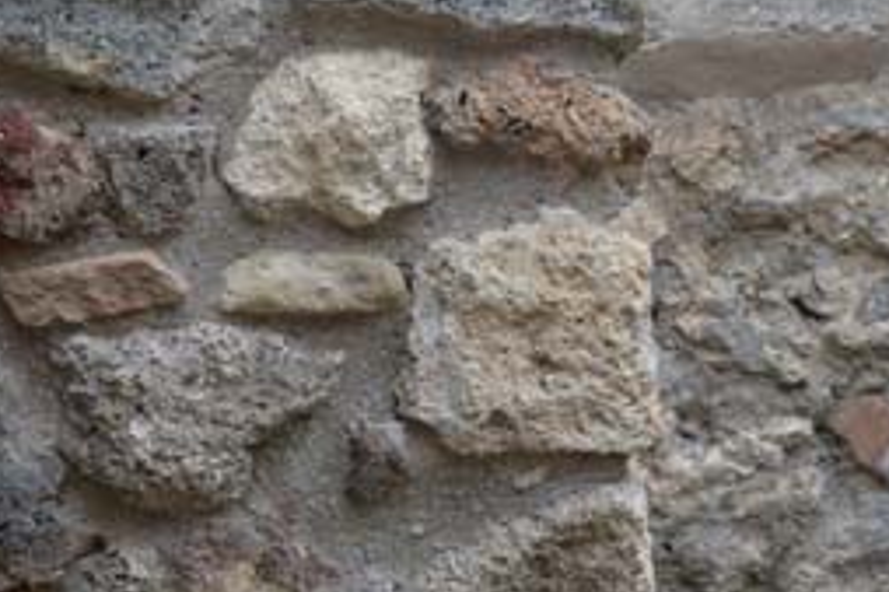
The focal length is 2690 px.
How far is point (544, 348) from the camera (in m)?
1.513
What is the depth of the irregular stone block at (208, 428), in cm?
151.2
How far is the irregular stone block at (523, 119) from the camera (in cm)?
149.4
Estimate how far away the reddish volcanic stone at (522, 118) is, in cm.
149.4
